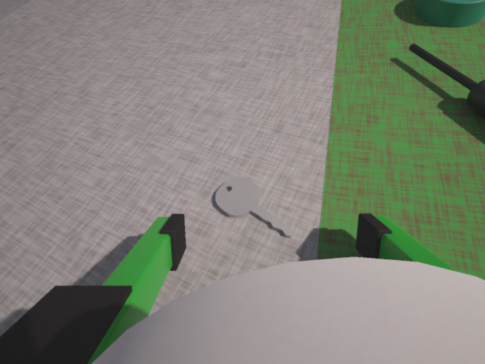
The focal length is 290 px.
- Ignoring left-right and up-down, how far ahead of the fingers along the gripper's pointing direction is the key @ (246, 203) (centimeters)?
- I'd say 3.0 centimeters.
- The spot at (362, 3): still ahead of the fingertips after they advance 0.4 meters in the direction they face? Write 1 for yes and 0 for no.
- 0
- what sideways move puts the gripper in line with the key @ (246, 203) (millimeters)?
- 12 millimeters left or so.
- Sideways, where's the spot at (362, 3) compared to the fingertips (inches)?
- Estimate: 4.2 inches right.
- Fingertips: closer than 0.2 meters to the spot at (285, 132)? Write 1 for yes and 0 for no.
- 1
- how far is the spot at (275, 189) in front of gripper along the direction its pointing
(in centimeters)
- That'd be 3.9 centimeters.
